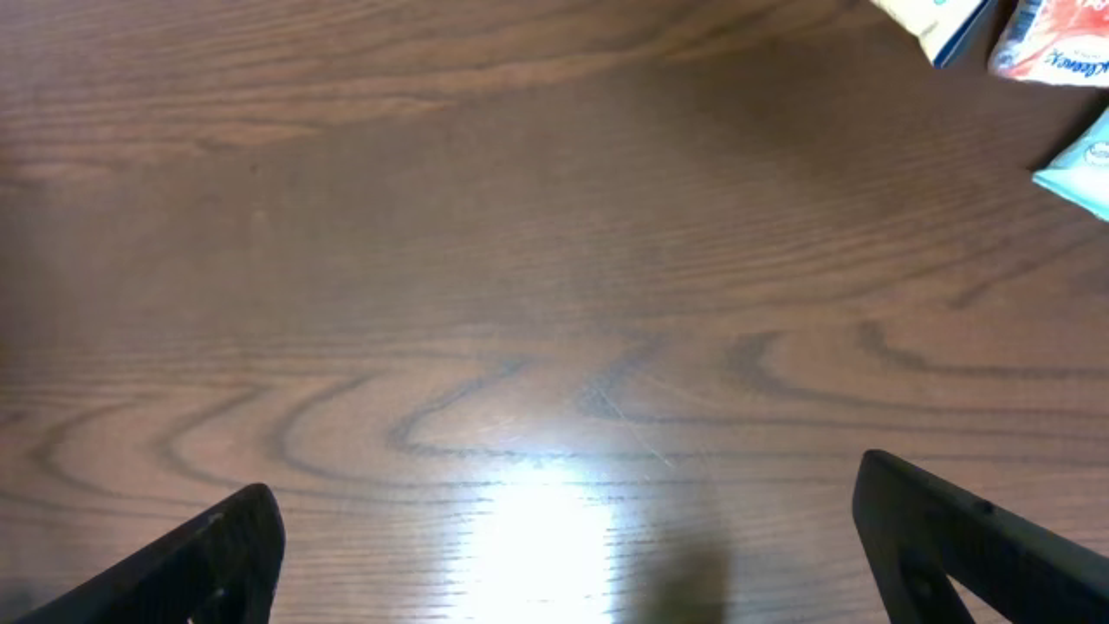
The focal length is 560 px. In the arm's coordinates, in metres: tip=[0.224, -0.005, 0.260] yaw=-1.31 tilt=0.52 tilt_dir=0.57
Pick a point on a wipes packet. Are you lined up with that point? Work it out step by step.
Wipes packet: pixel (1076, 174)
Spot straight below the gripper: (624, 393)
Offset right in the image ≈ 0.245 m
Offset up in the image ≈ 0.124 m
Image right, in the arm's axes = (cos(yaw), sin(yaw)) = (cos(-1.31), sin(-1.31)) = (0.258, -0.966)
Image up, in the arm's axes = (-sin(yaw), cos(yaw)) = (0.966, 0.258)
Move = offset right · image right + offset up · image up = 0.245 · (0.258, -0.966) + 0.124 · (0.966, 0.258) = (0.183, -0.205) m
Target = tip + move = (0.224, -0.005) + (0.183, -0.205) = (0.407, -0.210) m
Distance to move = √(0.183² + (-0.205)²) = 0.275 m
Lined up (within 0.02 m)? 0.275 ≥ 0.02, so no
